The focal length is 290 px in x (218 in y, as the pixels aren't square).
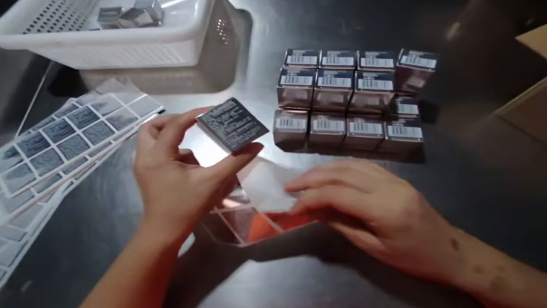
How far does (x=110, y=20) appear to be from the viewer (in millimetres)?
467

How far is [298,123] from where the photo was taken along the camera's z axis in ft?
1.119

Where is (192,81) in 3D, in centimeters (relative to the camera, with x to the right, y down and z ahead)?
(-13.4, -15.9, 45.0)

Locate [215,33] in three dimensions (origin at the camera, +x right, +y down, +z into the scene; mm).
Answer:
(-110, -301, 495)

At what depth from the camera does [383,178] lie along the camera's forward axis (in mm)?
215

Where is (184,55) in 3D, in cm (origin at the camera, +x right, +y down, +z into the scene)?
(-14.1, -20.5, 41.9)

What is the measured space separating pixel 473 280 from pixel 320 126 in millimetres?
208

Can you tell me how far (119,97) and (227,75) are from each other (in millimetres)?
183

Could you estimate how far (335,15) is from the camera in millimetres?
652

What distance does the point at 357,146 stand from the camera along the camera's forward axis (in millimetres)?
358

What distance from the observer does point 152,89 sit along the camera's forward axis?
442 mm

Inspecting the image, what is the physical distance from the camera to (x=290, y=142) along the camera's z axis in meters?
0.370

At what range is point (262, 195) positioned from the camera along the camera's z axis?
0.804ft

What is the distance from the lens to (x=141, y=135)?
0.244m
